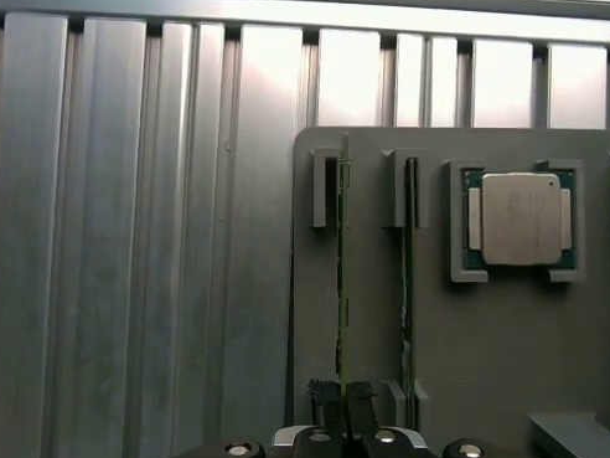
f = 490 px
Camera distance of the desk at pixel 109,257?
245mm
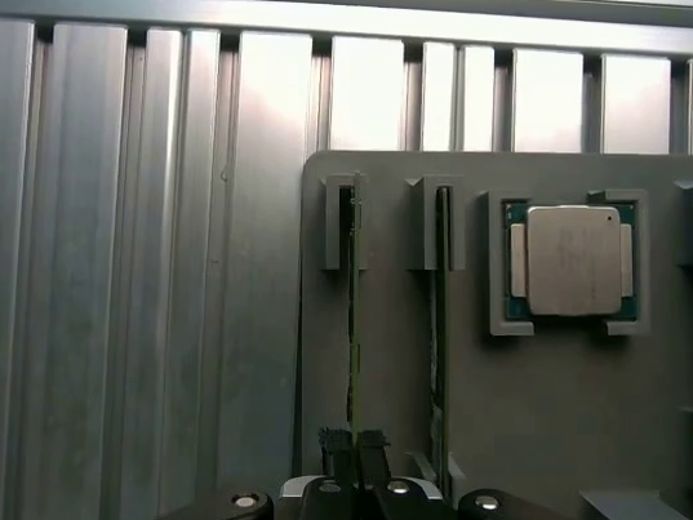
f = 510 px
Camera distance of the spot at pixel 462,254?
190mm
